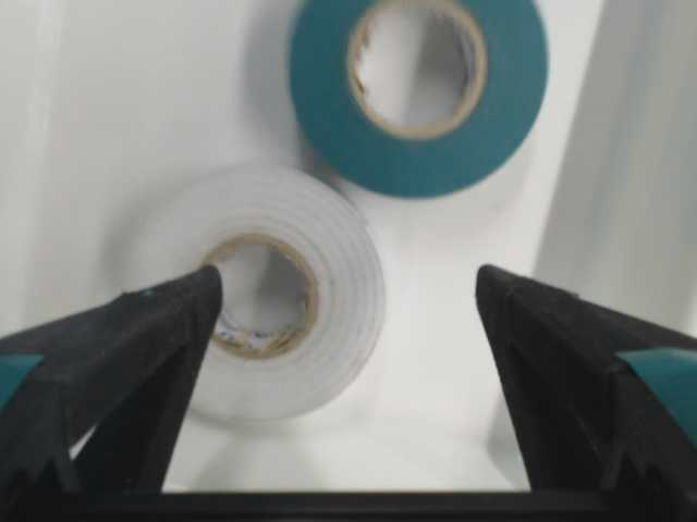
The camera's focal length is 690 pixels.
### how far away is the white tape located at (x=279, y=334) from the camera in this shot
21.4 cm

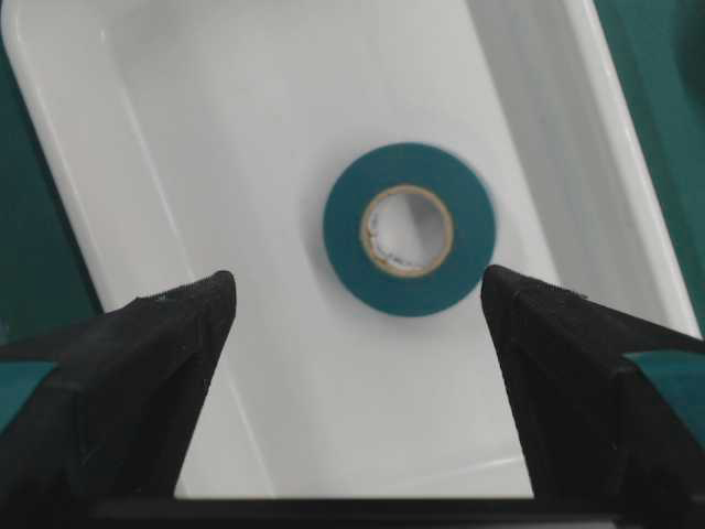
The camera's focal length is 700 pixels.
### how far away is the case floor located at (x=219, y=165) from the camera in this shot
31.9 cm

